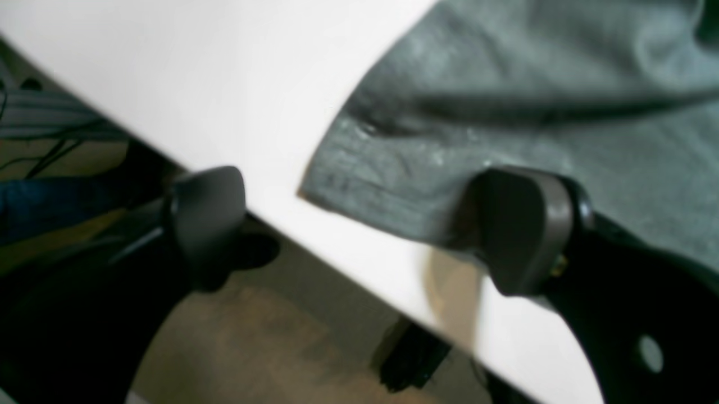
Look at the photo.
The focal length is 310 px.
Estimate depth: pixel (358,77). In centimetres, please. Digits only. 11.5
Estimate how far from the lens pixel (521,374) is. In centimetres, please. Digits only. 12.8
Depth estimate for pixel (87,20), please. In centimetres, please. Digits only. 12.0
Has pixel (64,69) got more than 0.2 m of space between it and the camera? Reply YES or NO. NO
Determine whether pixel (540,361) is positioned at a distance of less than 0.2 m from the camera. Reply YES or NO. YES
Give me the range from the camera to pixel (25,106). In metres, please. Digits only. 0.334
